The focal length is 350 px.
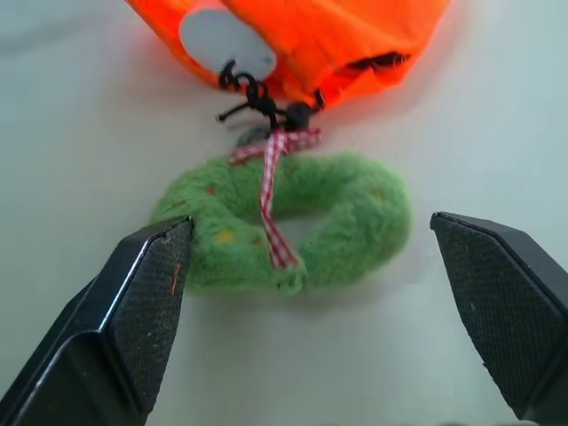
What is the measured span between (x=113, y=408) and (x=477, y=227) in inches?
3.27

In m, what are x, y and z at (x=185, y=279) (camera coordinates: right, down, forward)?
(-0.027, 0.019, 0.100)

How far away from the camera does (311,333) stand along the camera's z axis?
0.11 metres

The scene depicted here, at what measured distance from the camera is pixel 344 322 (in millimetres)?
107

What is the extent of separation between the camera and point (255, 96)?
0.441ft

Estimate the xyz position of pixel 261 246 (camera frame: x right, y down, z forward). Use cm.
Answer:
(-0.6, 1.0, 10.0)

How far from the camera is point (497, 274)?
71 millimetres

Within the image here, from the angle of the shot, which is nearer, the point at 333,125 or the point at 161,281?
the point at 161,281

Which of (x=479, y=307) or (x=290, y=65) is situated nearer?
(x=479, y=307)

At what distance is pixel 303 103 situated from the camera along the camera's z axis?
5.29 inches

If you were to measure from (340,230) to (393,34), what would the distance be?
0.09m

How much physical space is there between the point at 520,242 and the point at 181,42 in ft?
0.42

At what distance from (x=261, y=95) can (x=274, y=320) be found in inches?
3.28

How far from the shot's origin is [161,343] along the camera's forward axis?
0.244 ft

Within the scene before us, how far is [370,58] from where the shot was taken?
140 mm

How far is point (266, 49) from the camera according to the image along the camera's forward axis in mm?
126

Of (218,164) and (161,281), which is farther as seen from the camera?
(218,164)

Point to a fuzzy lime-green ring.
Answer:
(292, 221)

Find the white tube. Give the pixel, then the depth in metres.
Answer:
[223,40], 0.127 metres
